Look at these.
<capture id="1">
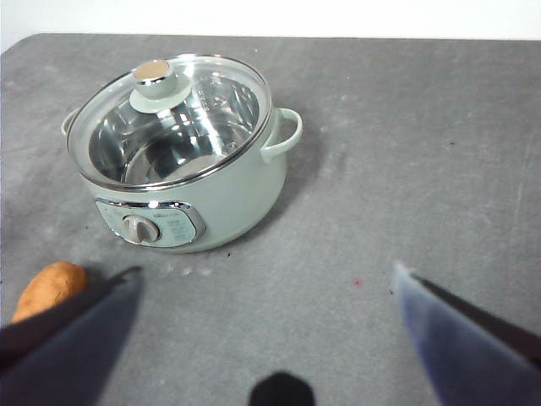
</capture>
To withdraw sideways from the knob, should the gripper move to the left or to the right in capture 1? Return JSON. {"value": "right"}
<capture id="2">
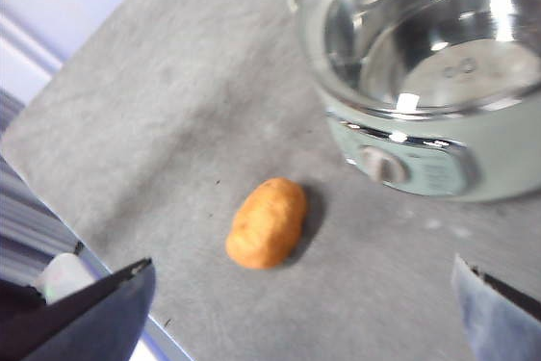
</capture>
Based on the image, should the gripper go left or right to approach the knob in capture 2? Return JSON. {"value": "right"}
